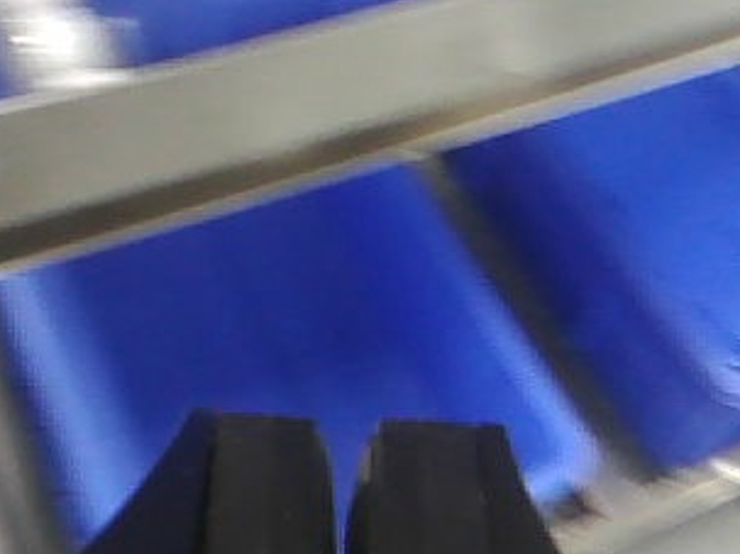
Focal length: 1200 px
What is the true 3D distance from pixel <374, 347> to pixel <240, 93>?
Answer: 63.6 centimeters
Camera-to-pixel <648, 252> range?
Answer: 96.6 centimeters
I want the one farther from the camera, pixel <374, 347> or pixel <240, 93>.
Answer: pixel <374, 347>
